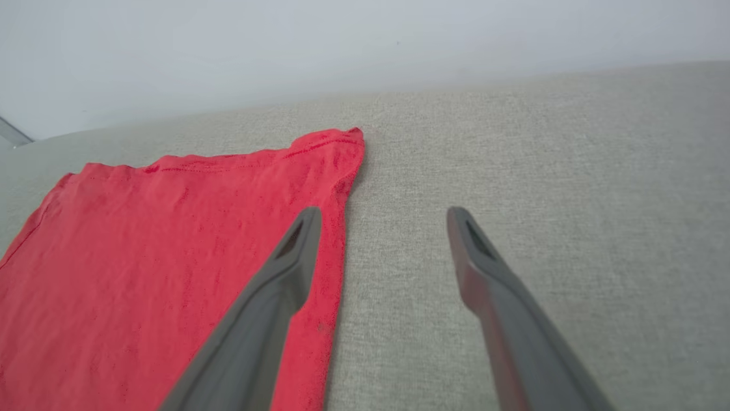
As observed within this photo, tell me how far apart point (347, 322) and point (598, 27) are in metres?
0.47

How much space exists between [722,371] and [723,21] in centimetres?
46.2

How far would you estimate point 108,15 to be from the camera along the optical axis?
0.47 m

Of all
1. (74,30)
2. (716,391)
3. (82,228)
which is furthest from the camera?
(74,30)

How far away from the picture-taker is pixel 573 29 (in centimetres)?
38.2

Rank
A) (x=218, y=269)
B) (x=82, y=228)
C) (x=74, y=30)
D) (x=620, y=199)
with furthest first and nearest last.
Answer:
(x=74, y=30) > (x=82, y=228) > (x=218, y=269) > (x=620, y=199)

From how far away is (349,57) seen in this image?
0.47 m

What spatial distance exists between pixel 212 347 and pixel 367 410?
0.11 m

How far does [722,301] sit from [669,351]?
0.135 feet

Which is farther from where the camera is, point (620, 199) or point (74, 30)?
point (74, 30)

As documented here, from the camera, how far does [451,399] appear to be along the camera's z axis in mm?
143

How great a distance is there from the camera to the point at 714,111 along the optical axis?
211mm

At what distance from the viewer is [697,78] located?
24.1 centimetres

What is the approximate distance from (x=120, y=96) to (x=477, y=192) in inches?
27.93

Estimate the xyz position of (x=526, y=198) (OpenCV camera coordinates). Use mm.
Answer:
(102, -5, 197)

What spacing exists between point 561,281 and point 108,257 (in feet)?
1.04

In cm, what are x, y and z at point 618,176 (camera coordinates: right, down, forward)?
(16.2, -1.9, 19.3)

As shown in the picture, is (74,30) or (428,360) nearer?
(428,360)

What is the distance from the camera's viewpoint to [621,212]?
0.18m

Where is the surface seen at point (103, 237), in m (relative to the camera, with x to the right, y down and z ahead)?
(-0.220, 0.027, 0.270)

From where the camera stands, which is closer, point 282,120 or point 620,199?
point 620,199

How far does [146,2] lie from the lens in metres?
0.45

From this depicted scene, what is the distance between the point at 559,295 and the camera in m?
0.16
